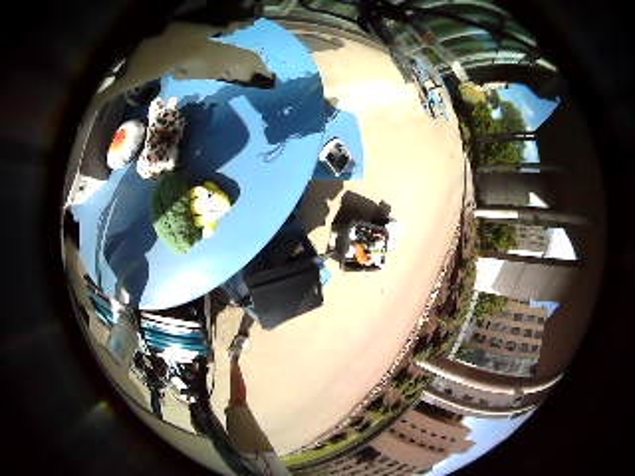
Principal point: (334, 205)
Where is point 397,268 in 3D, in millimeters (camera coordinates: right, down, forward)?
(1030, 776, 2196)

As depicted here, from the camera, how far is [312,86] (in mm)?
378

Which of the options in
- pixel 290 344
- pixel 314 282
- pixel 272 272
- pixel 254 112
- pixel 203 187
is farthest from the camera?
pixel 290 344

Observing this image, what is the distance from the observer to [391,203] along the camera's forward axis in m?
1.963

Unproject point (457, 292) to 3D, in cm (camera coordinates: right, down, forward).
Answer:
(452.3, 264.0, 403.2)

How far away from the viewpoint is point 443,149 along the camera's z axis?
3563 millimetres

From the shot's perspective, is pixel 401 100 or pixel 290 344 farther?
pixel 401 100

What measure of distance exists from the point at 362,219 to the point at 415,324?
3661 millimetres

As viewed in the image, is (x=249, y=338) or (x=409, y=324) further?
(x=409, y=324)

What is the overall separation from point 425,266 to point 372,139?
2.875 metres

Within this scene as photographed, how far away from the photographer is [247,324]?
0.924 metres

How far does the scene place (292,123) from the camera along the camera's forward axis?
1.185 ft

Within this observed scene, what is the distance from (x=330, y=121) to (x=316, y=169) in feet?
1.089

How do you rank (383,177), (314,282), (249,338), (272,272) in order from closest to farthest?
(272,272), (314,282), (249,338), (383,177)

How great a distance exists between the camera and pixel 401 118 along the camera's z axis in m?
2.138

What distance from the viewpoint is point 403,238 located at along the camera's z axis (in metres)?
2.225

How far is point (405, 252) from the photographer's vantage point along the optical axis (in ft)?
7.560

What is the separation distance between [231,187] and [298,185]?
0.551 feet

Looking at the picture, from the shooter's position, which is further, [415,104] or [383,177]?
[415,104]

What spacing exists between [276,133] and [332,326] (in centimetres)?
187.0

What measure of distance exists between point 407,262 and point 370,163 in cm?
179.4

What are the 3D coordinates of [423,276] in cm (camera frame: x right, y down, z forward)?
(205.0, 128.3, 292.9)

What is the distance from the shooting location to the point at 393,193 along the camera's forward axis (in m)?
1.992
